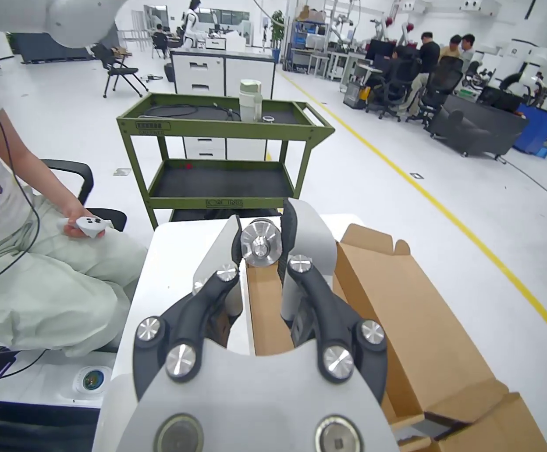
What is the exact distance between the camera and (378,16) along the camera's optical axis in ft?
15.928

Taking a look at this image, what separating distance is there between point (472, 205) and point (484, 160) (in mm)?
1584

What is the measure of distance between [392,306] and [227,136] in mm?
678

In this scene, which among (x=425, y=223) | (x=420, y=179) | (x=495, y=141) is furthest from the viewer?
(x=495, y=141)

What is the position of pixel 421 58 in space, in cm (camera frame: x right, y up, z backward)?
(237.4, 266.5, -306.4)

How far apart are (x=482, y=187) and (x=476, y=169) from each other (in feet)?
1.679

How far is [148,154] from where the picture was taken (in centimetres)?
192.4

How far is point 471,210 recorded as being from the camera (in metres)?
1.765

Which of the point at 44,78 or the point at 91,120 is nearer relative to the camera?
the point at 91,120

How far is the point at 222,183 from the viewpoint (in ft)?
3.402

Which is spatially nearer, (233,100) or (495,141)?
(233,100)

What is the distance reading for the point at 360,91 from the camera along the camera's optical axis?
3.477 meters

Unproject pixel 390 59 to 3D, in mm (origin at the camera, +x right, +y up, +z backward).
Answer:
(1837, 2602, -3053)

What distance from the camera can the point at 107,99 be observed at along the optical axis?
2805 millimetres

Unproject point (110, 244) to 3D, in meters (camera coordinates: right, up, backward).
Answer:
(-0.470, -0.054, -0.586)

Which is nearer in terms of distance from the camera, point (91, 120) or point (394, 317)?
point (394, 317)

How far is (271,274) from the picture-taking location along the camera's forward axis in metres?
0.487

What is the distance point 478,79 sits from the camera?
2640mm

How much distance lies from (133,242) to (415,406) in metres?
0.750

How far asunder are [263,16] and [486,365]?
6.993m

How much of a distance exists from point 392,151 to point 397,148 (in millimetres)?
182

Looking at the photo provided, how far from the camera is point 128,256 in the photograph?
605mm

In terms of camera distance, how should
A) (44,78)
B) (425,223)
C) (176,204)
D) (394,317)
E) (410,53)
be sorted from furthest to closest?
1. (44,78)
2. (410,53)
3. (425,223)
4. (176,204)
5. (394,317)
